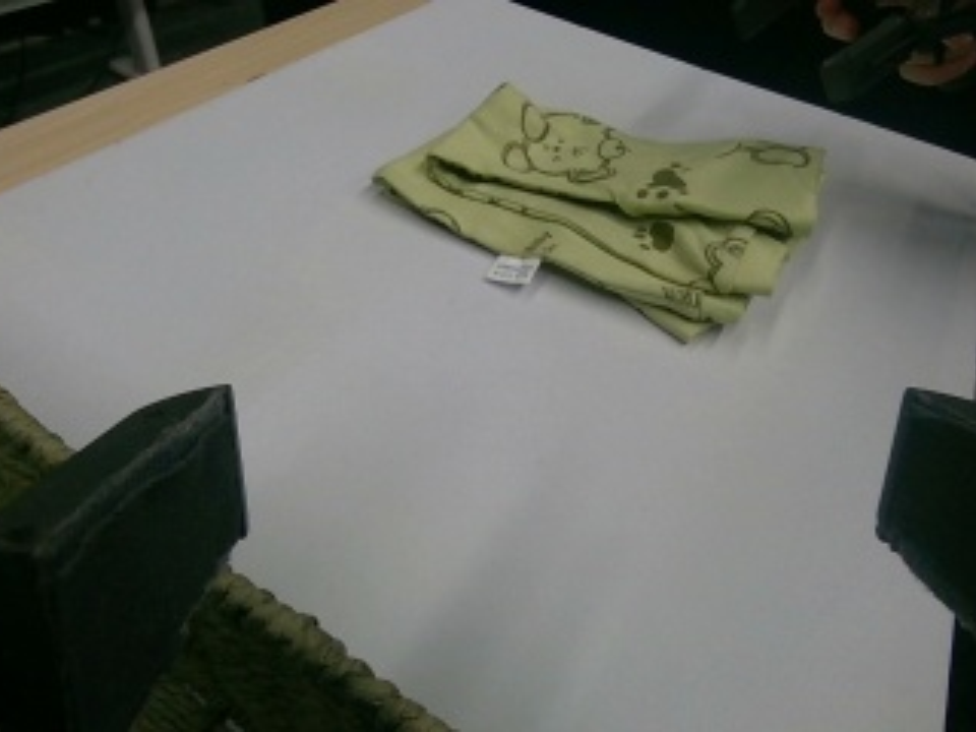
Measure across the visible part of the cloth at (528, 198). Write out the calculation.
Actual size ~ 23.8 cm
Edges: (381, 169), (790, 252)
Size in the image = sqrt((790 - 381)**2 + (252 - 169)**2) = 417 px
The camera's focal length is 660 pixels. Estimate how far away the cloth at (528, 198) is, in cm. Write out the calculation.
Depth = focal length * actual size / size in the image = 660 * 23.8 / 417 = 37.7 cm
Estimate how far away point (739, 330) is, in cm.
35.7
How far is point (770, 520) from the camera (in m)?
0.280
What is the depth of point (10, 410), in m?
0.136
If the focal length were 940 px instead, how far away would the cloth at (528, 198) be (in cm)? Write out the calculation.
Depth = focal length * actual size / size in the image = 940 * 23.8 / 417 = 53.6 cm
